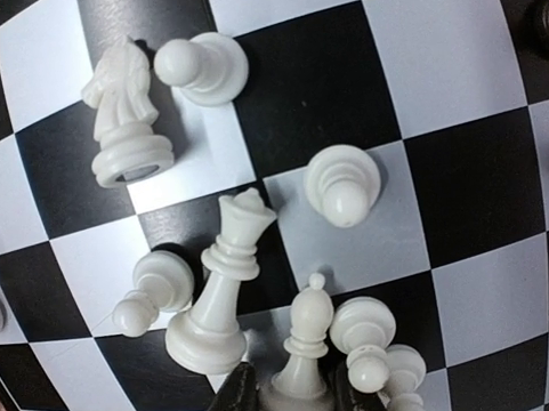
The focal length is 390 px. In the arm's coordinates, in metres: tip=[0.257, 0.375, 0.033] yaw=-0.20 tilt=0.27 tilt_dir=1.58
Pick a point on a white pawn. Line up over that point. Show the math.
White pawn: pixel (163, 281)
Where the gripper would land: (295, 379)
Offset right in the picture ≈ -0.030 m
Offset up in the picture ≈ 0.031 m
Picture right, in the arm's axes = (cos(yaw), sin(yaw)) = (cos(-0.20), sin(-0.20)) = (0.980, -0.199)
Picture up, in the arm's axes = (-sin(yaw), cos(yaw)) = (0.199, 0.980)
Move = offset right × picture right + offset up × picture up = -0.030 × (0.980, -0.199) + 0.031 × (0.199, 0.980) = (-0.023, 0.036) m
Target = tip + move = (0.257, 0.375) + (-0.023, 0.036) = (0.234, 0.411) m
Distance to move = √((-0.023)² + 0.036²) = 0.043 m
Lined up already (within 0.02 m)? 0.043 ≥ 0.02, so no
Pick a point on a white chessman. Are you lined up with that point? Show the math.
White chessman: pixel (296, 399)
Where the gripper would land: (295, 379)
Offset right in the picture ≈ 0.001 m
Offset up in the picture ≈ 0.005 m (measured in the arm's xy plane; from this camera angle, the point appears below the landing spot)
Picture right, in the arm's axes = (cos(yaw), sin(yaw)) = (cos(-0.20), sin(-0.20)) = (0.980, -0.199)
Picture up, in the arm's axes = (-sin(yaw), cos(yaw)) = (0.199, 0.980)
Move = offset right × picture right + offset up × picture up = 0.001 × (0.980, -0.199) + 0.005 × (0.199, 0.980) = (0.002, 0.005) m
Target = tip + move = (0.257, 0.375) + (0.002, 0.005) = (0.259, 0.380) m
Distance to move = √(0.002² + 0.005²) = 0.005 m
Lined up (within 0.02 m)? 0.005 < 0.02, so yes
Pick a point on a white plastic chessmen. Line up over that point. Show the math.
White plastic chessmen: pixel (204, 338)
Where the gripper would land: (295, 379)
Offset right in the picture ≈ -0.019 m
Offset up in the picture ≈ 0.020 m
Picture right, in the arm's axes = (cos(yaw), sin(yaw)) = (cos(-0.20), sin(-0.20)) = (0.980, -0.199)
Picture up, in the arm's axes = (-sin(yaw), cos(yaw)) = (0.199, 0.980)
Move = offset right × picture right + offset up × picture up = -0.019 × (0.980, -0.199) + 0.020 × (0.199, 0.980) = (-0.015, 0.023) m
Target = tip + move = (0.257, 0.375) + (-0.015, 0.023) = (0.242, 0.398) m
Distance to move = √((-0.015)² + 0.023²) = 0.027 m
Lined up already (within 0.02 m)? 0.027 ≥ 0.02, so no
